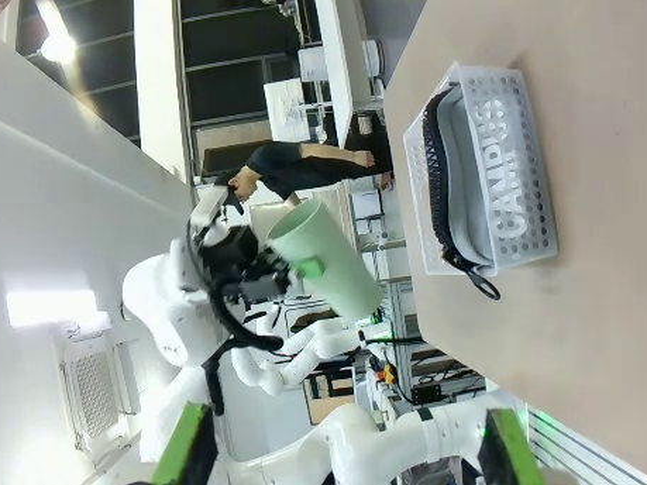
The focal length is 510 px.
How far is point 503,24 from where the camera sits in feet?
1.838

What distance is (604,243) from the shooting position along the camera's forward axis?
1.462ft

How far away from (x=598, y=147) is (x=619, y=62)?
0.092 m

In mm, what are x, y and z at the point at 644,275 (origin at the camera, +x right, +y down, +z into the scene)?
(280, 26, 388)

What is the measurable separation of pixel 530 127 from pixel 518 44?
11.0 cm

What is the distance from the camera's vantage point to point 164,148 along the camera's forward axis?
558.1 cm

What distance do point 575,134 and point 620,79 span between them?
108 millimetres

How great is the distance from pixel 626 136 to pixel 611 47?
0.072 m

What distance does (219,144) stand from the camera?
590.2 cm

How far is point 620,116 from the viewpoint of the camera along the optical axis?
0.359 meters

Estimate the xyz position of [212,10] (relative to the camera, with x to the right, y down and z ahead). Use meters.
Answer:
(-1.257, -2.671, 5.411)

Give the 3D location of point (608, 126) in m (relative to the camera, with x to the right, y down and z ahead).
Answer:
(0.242, -0.101, 0.385)

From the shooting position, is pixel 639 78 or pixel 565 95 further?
pixel 565 95

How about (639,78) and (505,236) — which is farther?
(505,236)

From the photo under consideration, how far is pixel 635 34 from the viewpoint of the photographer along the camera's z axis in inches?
12.14

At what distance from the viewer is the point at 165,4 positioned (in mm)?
5113

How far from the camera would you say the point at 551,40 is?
17.63 inches

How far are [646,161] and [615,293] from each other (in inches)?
6.55

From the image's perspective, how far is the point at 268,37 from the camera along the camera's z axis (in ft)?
18.157

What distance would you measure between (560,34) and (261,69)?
560.2 centimetres
